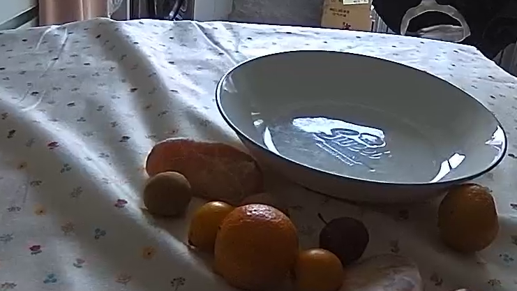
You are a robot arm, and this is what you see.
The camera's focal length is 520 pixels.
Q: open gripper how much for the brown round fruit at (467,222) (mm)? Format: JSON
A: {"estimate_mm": 35}
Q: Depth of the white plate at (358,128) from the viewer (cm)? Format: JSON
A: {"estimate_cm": 40.1}
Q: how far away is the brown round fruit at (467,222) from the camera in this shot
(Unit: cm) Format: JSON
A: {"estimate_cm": 28.2}
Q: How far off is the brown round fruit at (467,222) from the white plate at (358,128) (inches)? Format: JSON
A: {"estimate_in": 5.7}
